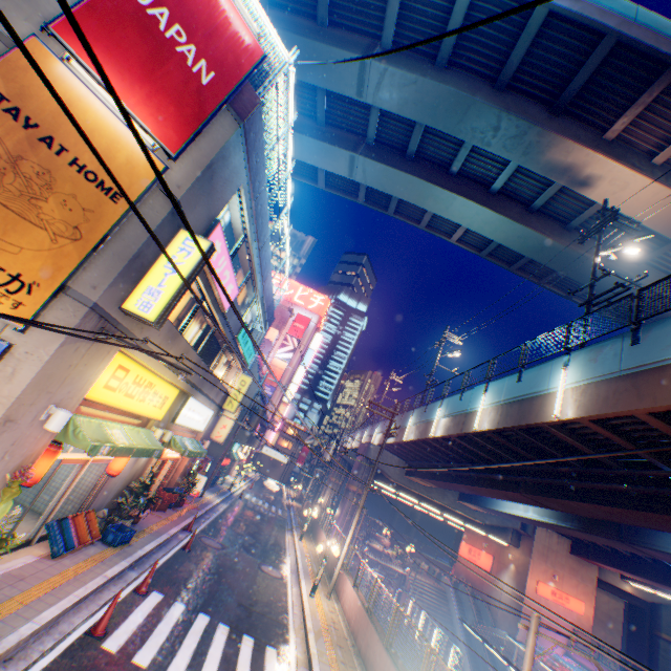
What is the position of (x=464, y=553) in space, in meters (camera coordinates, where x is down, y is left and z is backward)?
(25.41, -15.12, -39.19)

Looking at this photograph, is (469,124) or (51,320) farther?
(469,124)

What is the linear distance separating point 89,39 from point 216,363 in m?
12.5

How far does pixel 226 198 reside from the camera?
10.0 m

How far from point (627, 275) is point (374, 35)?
20685mm

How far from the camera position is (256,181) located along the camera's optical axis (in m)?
11.3

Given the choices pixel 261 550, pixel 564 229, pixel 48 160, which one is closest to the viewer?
pixel 48 160

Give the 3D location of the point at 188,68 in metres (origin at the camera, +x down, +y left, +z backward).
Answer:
(-6.10, 3.37, -7.67)

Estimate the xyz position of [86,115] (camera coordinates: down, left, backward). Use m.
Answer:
(-4.17, 4.72, -6.36)

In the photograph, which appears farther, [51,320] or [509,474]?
[509,474]

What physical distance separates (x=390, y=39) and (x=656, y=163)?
1454 centimetres

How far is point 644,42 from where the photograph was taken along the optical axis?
13602 mm

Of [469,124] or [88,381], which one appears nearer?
[88,381]

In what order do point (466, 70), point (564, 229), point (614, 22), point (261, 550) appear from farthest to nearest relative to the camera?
point (564, 229), point (261, 550), point (466, 70), point (614, 22)

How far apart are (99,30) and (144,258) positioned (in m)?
4.25

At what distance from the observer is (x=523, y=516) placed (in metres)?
22.8

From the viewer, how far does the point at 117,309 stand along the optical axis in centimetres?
758

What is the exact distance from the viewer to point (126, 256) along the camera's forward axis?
7.18 meters

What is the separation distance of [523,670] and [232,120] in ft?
50.7

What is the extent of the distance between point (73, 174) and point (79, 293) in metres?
2.21

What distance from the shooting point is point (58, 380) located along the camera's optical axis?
6805mm

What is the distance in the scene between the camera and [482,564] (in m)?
35.5

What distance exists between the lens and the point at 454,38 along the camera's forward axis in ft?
51.6
